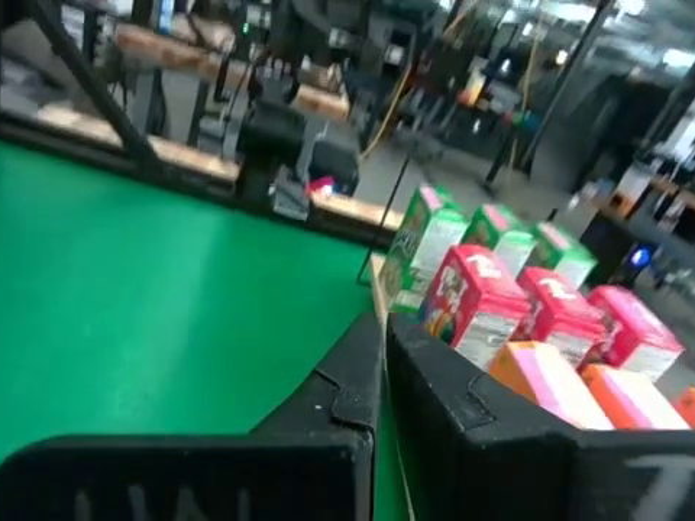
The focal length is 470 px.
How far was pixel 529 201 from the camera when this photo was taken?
180.70 inches

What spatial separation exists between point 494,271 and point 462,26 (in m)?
4.598

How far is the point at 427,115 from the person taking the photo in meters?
4.624

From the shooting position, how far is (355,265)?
2.164 feet

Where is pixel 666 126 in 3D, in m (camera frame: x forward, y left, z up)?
(4.473, -3.054, 1.280)

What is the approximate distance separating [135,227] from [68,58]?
9.53 inches

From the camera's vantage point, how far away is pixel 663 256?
3300 millimetres

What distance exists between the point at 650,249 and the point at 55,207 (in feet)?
11.629

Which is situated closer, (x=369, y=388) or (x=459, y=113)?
(x=369, y=388)

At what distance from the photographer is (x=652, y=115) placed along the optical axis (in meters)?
4.514

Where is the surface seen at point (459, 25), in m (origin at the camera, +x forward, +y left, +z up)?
(4.314, -1.031, 2.161)

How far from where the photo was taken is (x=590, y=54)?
14.393ft

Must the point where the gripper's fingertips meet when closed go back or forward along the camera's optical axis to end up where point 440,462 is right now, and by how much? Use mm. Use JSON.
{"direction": "back", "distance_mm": 42}

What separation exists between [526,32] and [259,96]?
14.808 feet

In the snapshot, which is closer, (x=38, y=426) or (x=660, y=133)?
(x=38, y=426)

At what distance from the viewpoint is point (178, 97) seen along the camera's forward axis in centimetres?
232.8

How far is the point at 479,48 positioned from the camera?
4.372m

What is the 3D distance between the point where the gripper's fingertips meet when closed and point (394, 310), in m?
0.390

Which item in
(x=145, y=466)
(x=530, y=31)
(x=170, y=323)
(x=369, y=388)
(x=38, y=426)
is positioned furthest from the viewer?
(x=530, y=31)

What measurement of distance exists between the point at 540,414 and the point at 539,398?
7.86 inches

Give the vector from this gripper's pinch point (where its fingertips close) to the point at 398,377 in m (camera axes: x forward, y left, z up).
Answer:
(-0.020, 0.001, -0.004)

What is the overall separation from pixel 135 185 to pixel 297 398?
0.653 metres

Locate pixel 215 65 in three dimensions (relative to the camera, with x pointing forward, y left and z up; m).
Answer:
(1.936, 0.545, 0.801)

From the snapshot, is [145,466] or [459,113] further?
[459,113]

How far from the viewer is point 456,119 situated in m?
4.628

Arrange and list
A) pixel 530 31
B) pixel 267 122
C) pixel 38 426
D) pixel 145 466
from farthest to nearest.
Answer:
pixel 530 31 → pixel 267 122 → pixel 38 426 → pixel 145 466

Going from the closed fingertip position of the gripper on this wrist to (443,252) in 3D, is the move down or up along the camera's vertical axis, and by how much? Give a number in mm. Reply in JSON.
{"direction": "up", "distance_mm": 26}
